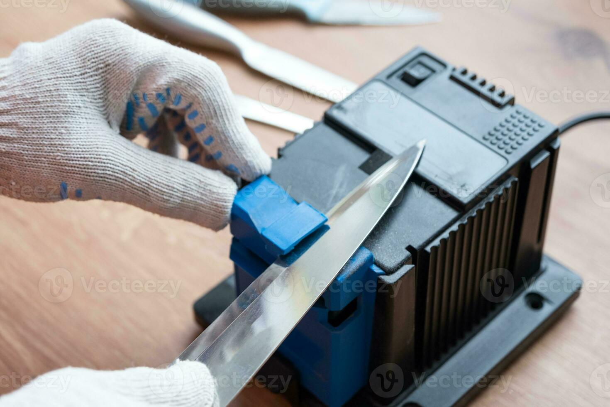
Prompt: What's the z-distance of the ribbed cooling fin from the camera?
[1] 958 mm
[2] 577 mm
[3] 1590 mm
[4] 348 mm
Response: [2] 577 mm

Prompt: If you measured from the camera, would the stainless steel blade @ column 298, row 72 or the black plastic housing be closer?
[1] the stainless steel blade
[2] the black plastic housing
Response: [2] the black plastic housing

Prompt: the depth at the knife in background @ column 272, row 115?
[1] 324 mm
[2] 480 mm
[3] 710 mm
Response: [3] 710 mm

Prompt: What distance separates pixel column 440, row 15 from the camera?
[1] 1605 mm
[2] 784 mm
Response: [2] 784 mm

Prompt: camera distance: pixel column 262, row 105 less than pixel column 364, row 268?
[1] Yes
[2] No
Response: [2] No

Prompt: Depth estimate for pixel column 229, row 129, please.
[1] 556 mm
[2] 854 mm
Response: [1] 556 mm

